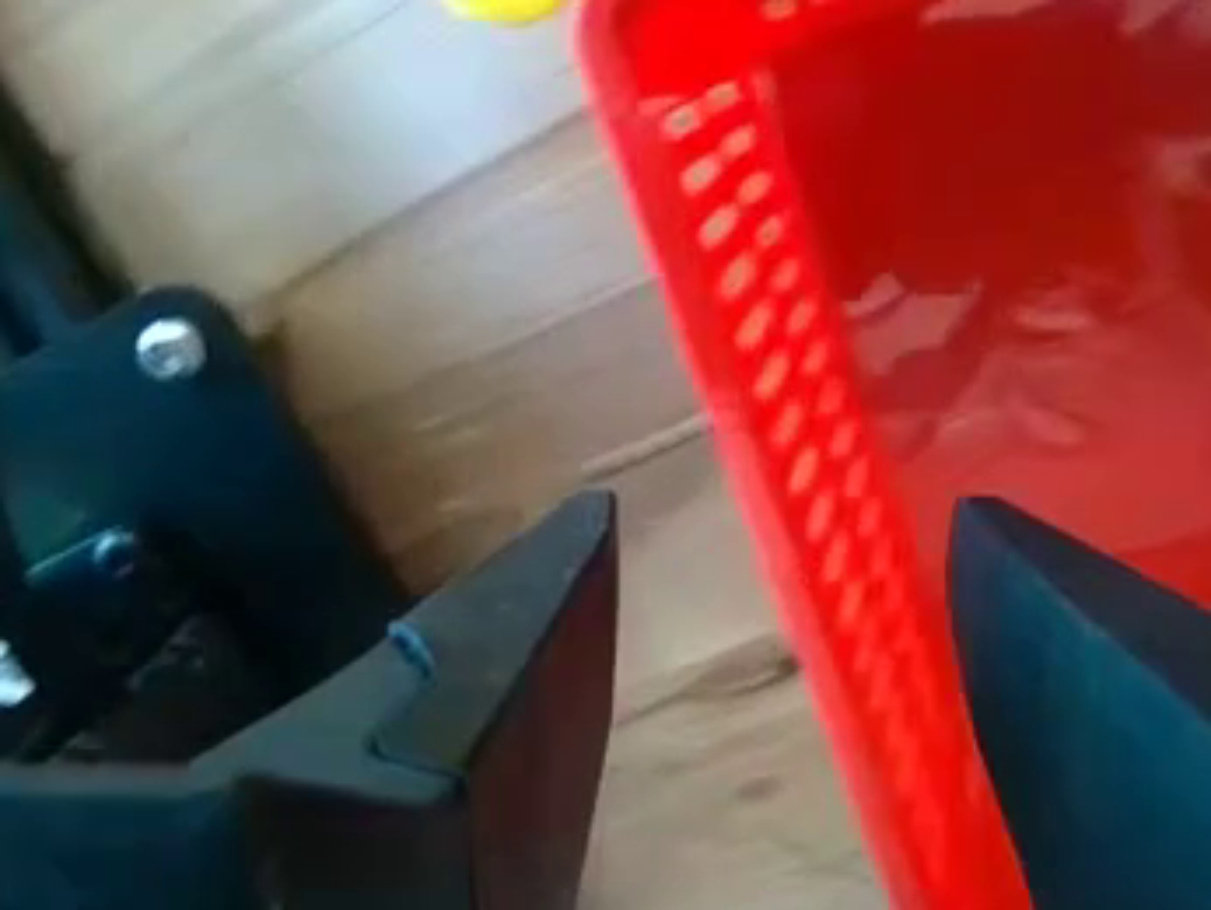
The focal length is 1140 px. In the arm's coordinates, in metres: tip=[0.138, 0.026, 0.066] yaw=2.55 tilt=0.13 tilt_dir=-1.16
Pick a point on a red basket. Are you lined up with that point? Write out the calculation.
Red basket: pixel (1170, 120)
Spot straight below the gripper: (815, 378)
Error right in the image ≈ 0.053 m
Error up in the image ≈ 0.034 m
Image right, in the arm's axes = (cos(yaw), sin(yaw)) = (cos(2.55), sin(2.55)) = (-0.830, 0.558)
Image up, in the arm's axes = (-sin(yaw), cos(yaw)) = (-0.558, -0.830)
Move = error right × image right + error up × image up = 0.053 × (-0.830, 0.558) + 0.034 × (-0.558, -0.830) = (-0.063, 0.001) m
Target = tip + move = (0.138, 0.026) + (-0.063, 0.001) = (0.075, 0.027) m
Length of the move = √((-0.063)² + 0.001²) = 0.063 m
Lined up (within 0.02 m)? 0.063 ≥ 0.02, so no
